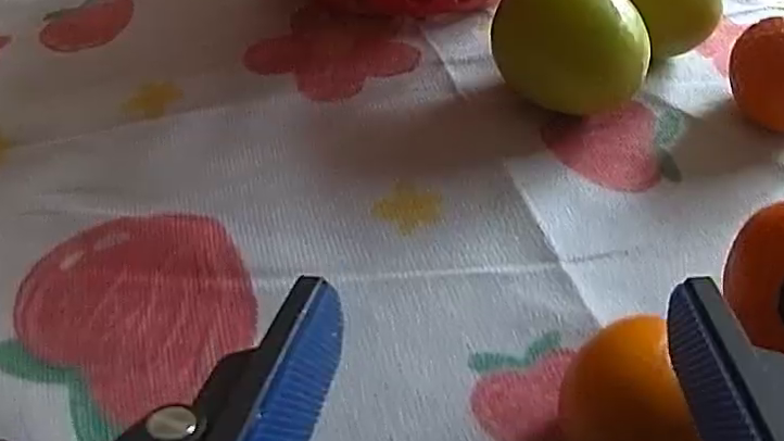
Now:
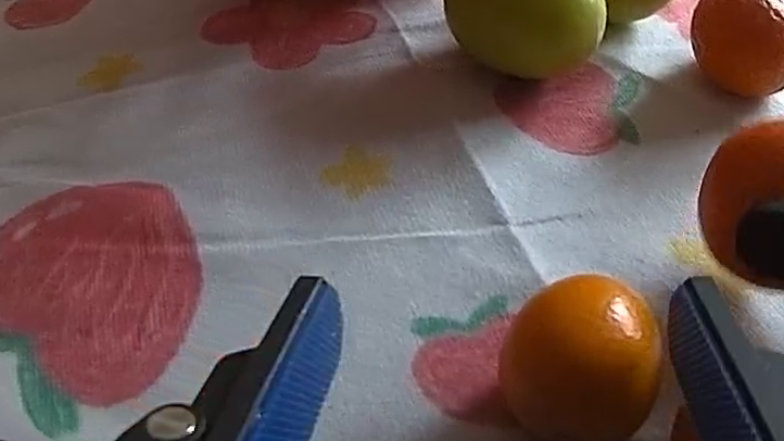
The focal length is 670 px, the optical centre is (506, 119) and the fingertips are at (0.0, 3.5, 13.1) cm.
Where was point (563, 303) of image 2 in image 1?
[618, 340]
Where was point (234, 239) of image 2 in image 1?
[287, 274]
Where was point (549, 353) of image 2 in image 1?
[605, 388]
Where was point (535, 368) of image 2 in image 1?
[593, 404]
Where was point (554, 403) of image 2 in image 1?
[611, 437]
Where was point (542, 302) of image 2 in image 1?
[601, 340]
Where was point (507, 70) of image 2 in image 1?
[552, 106]
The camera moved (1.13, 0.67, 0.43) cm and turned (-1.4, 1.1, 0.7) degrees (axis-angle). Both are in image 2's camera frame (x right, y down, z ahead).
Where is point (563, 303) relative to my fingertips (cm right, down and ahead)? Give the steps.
In image 1: (618, 340)
Lens distortion: too large to triangulate
Depth by eye ≈ 13.2 cm
Right of the camera = (x - centre x) × depth / focal length = (563 - 506) × 13.2 / 670 = 1.1 cm
Down from the camera = (y - centre y) × depth / focal length = (303 - 119) × 13.2 / 670 = 3.6 cm
Offset = (right, down, depth) - fingertips = (1.1, 3.6, 13.2) - (0.0, 3.5, 13.1) = (1.1, 0.1, 0.1) cm
Between the fingers? yes
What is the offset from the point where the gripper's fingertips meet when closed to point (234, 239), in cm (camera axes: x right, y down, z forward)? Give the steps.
In image 1: (287, 274)
Lens distortion: too large to triangulate
Depth by eye ≈ 17.0 cm
Right of the camera ≈ -7.5 cm
Down from the camera ≈ 3.3 cm
Offset = (right, down, depth) - fingertips = (-7.5, 3.3, 17.0) - (0.0, 3.5, 13.1) = (-7.5, -0.2, 3.9) cm
Between the fingers? no
